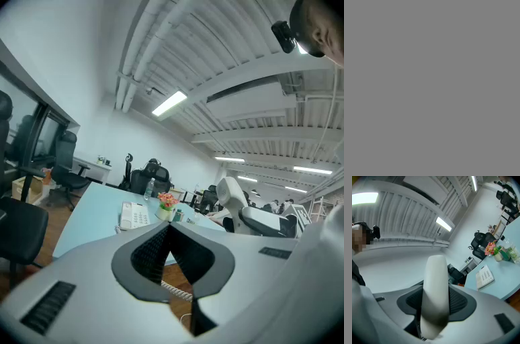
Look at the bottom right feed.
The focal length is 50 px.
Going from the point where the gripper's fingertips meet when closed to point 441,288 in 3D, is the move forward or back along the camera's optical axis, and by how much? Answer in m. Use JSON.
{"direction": "back", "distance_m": 0.029}

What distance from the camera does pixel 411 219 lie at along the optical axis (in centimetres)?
136.1

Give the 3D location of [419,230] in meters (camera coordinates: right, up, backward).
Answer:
(-0.722, 1.289, -1.908)

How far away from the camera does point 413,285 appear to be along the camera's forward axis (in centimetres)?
111.1

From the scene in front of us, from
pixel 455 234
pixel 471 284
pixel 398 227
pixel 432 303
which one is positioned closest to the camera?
pixel 432 303

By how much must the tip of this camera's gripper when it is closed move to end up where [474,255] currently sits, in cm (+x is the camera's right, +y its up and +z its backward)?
(76.7, 13.9, -71.5)

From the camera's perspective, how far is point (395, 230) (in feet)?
4.123

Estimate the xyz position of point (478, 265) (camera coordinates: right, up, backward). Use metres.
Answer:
(0.755, -0.104, -0.726)

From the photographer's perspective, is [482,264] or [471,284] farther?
[482,264]

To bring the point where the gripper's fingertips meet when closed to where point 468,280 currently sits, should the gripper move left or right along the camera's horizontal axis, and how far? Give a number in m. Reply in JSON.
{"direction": "right", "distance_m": 0.511}

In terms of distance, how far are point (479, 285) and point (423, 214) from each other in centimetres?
247.8

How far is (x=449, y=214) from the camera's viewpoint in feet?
7.317

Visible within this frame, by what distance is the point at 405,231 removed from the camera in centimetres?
154.1

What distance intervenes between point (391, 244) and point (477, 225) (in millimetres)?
4115

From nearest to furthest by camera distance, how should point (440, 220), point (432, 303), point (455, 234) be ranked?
point (432, 303) → point (440, 220) → point (455, 234)

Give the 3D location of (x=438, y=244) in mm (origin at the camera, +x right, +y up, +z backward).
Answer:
(117, 848, -2677)

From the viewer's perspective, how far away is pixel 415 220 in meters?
1.509

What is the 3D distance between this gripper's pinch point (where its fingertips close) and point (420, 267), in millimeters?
1650

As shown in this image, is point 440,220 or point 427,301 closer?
point 427,301

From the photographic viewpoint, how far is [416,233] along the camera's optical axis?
1926 mm

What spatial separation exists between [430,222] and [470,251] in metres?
2.748

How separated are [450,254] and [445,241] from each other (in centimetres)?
105.2

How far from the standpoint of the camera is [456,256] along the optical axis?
327.0cm

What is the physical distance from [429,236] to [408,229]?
116.9cm

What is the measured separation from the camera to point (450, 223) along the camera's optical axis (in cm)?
243.5

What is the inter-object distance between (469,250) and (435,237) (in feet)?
7.363

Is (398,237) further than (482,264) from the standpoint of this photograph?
Yes
